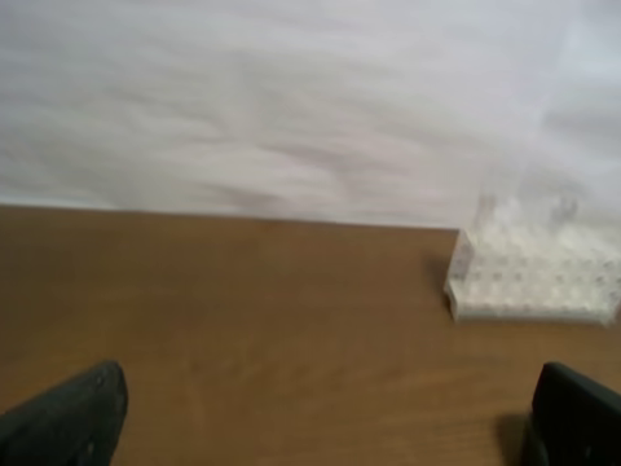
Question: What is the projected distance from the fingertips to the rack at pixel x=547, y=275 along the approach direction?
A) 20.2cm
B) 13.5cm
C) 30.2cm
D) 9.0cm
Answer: C) 30.2cm

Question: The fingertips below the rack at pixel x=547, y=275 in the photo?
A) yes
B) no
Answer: A) yes

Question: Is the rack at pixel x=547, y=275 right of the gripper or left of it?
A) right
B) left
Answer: A) right

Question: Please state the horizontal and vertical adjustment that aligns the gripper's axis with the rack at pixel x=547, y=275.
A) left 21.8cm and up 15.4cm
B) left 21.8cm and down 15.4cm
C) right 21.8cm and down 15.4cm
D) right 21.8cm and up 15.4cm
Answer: C) right 21.8cm and down 15.4cm

